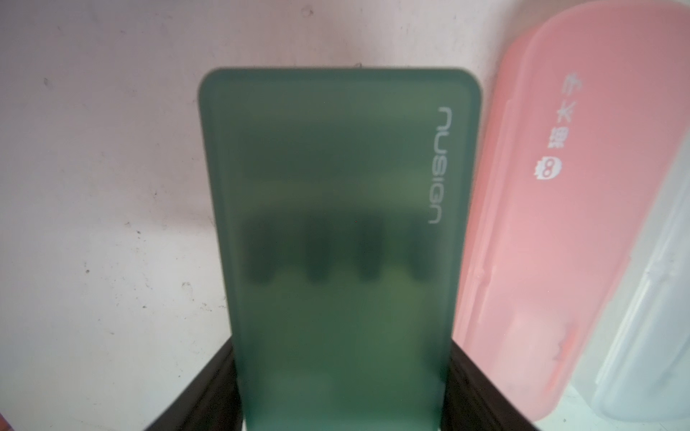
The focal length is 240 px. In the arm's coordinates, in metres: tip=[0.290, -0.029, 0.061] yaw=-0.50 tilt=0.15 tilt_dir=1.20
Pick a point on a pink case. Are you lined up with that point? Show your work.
Pink case: at (595, 74)
Spot straight below the gripper: (348, 276)
Error right in the picture ~ 0.108 m
Error up in the picture ~ 0.098 m
Picture right, in the arm's axes = (cos(yaw), sin(yaw)) = (cos(-0.50), sin(-0.50)) = (0.878, -0.479)
Picture up, in the arm's axes = (-sin(yaw), cos(yaw)) = (0.479, 0.878)
Move = error right * picture right + error up * picture up = 0.108 * (0.878, -0.479) + 0.098 * (0.479, 0.878) = (0.142, 0.034) m
Target = tip + move = (0.290, -0.029) + (0.142, 0.034) = (0.432, 0.005) m
Length of the move = sqrt(0.142**2 + 0.034**2) = 0.146 m
Lined up (within 0.02 m)? 0.146 >= 0.02, so no
